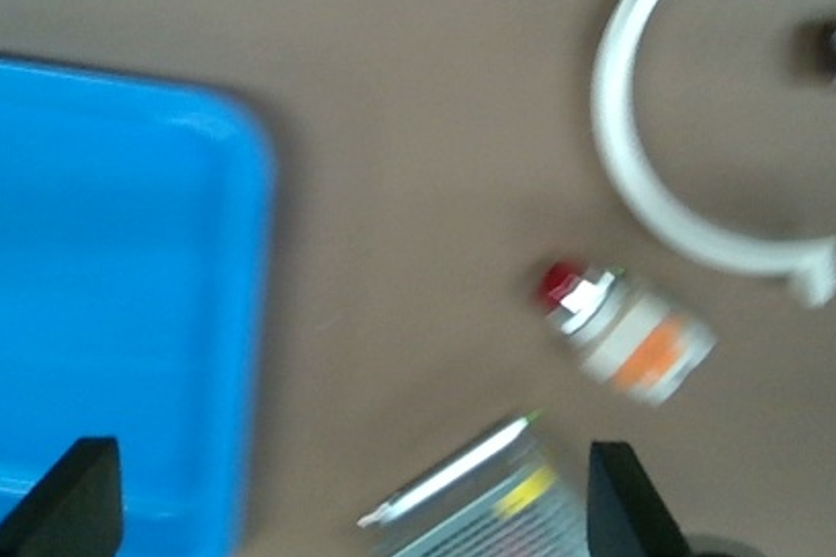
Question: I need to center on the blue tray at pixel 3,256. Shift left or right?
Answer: Left.

